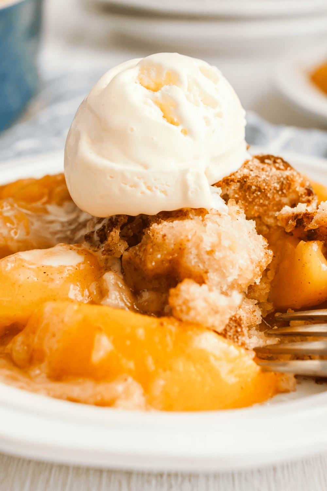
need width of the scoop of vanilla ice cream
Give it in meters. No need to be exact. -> It's about 0.06 m across.
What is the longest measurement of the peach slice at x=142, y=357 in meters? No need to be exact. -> I'd put the peach slice at x=142, y=357 at 0.07 m.
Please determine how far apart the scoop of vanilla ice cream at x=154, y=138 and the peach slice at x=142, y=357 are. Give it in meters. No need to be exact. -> Roughly 0.07 m.
